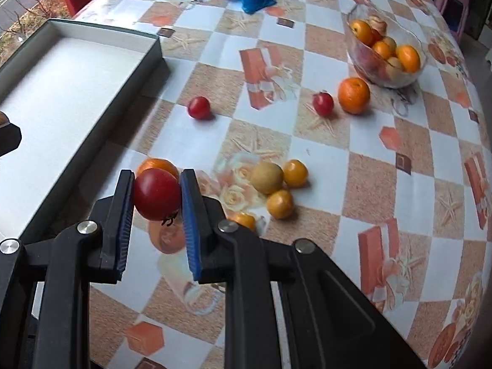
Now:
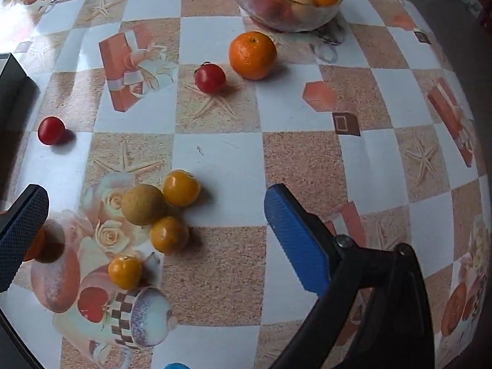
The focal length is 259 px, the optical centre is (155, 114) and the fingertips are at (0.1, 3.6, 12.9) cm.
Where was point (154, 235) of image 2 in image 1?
[272, 201]
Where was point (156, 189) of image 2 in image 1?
[280, 168]
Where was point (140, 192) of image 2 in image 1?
[271, 166]
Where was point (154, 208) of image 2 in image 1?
[278, 180]
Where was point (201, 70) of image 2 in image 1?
[318, 95]
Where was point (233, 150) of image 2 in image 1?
[329, 158]
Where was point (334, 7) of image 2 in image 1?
[414, 75]
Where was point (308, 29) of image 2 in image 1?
[392, 87]
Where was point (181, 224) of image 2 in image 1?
[291, 198]
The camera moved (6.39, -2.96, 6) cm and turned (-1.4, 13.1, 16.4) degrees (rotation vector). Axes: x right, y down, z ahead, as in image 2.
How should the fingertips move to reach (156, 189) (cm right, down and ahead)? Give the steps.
Same point in image 1: (280, 168)
Lens distortion: too large to triangulate
Depth ≈ 14.6 cm
Right of the camera ≈ 0.1 cm
Down from the camera ≈ 4.4 cm
From the fingertips = (right, down, depth) - fingertips = (0.1, 4.4, 14.6) - (0.1, 3.6, 12.9) = (0.0, 0.8, 1.7) cm
Is that point where the fingertips would close? maybe
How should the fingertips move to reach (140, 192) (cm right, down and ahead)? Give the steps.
Same point in image 1: (271, 166)
Lens distortion: too large to triangulate
Depth ≈ 14.4 cm
Right of the camera ≈ -0.9 cm
Down from the camera ≈ 4.5 cm
From the fingertips = (right, down, depth) - fingertips = (-0.9, 4.5, 14.4) - (0.1, 3.6, 12.9) = (-1.0, 0.9, 1.5) cm
Is that point where the fingertips would close? maybe
